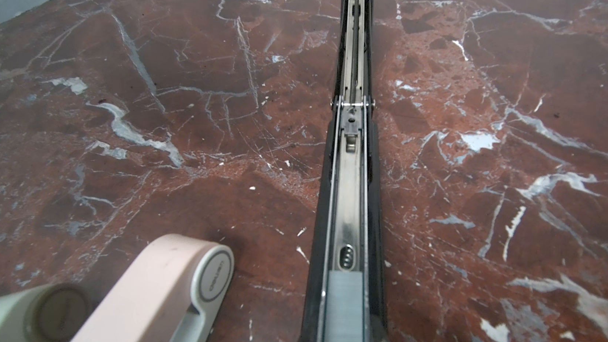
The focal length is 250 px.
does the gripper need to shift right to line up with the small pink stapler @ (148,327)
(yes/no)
no
